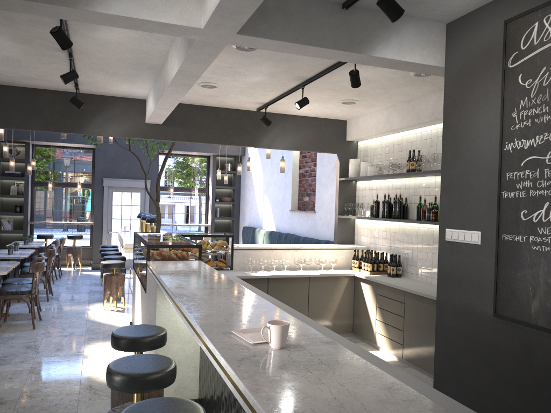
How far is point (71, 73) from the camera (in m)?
4.205
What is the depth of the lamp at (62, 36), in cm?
322.4
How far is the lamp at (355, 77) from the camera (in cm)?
400.5
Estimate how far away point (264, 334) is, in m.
1.909
